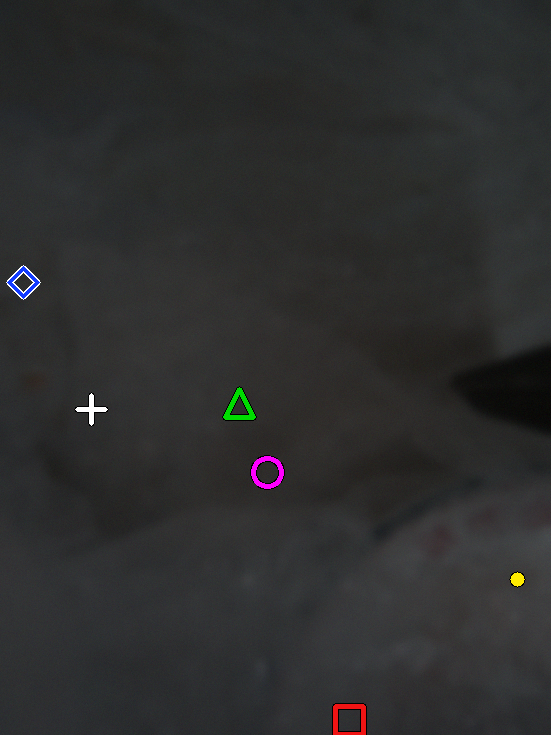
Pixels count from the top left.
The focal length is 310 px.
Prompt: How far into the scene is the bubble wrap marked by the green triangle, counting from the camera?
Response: Maybe 10.5 cm.

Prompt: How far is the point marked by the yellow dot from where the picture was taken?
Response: Estimated at 9.7 cm.

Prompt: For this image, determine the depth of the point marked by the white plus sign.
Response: It's about 10.3 cm away.

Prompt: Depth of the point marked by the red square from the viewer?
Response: About 8.8 cm.

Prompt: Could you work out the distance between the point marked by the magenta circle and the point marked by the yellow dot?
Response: 8.7 cm or so.

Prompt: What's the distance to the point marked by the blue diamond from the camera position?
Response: Around 10.8 cm.

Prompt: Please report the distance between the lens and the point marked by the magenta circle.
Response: Somewhere near 10.1 cm.

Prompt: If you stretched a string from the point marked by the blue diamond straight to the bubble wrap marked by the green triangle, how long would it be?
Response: Best guess: 7.9 cm.

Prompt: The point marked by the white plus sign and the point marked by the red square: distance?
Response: Roughly 12.6 cm in a straight line.

